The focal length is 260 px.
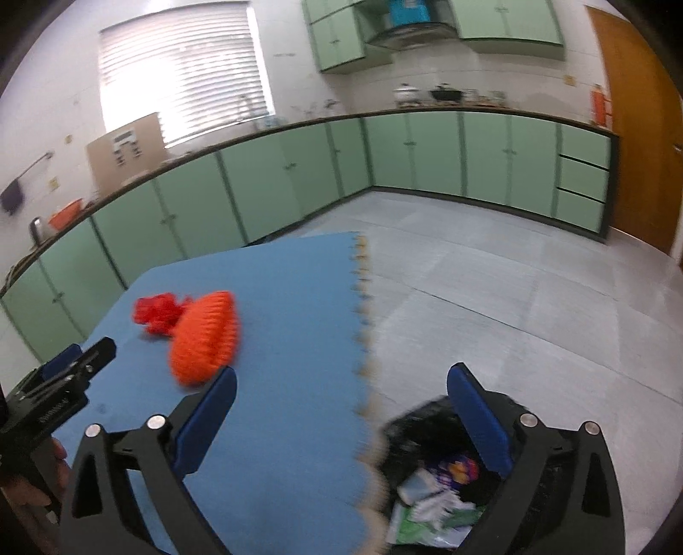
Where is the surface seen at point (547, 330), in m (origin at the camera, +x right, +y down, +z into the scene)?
(0.784, 0.153, 0.771)

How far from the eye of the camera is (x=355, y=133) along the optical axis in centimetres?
205.7

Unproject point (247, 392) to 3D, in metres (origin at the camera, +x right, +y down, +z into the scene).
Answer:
(-0.088, 0.094, 0.219)

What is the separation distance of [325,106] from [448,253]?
2148 millimetres

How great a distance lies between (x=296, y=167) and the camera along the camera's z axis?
69.88 inches

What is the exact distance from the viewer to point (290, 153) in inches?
66.57

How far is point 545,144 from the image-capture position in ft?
3.65

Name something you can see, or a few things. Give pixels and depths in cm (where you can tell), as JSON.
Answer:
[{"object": "orange net", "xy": [205, 337]}, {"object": "red net", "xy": [157, 314]}, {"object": "black-lined trash bin", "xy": [431, 482], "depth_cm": 40.9}, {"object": "grey tiled floor", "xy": [512, 308], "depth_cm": 90.7}, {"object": "wooden door", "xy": [640, 127]}]

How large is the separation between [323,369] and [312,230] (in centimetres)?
173.8

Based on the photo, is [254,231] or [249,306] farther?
[254,231]

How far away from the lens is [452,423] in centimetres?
41.7

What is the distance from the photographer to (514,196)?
1.51m

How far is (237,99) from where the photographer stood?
5.559 feet

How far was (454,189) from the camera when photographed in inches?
72.90

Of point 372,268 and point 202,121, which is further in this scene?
point 202,121

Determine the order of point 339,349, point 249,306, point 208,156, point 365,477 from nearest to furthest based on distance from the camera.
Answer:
point 365,477 < point 339,349 < point 249,306 < point 208,156

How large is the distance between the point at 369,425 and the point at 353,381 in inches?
1.66

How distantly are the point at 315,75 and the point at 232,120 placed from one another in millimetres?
1087
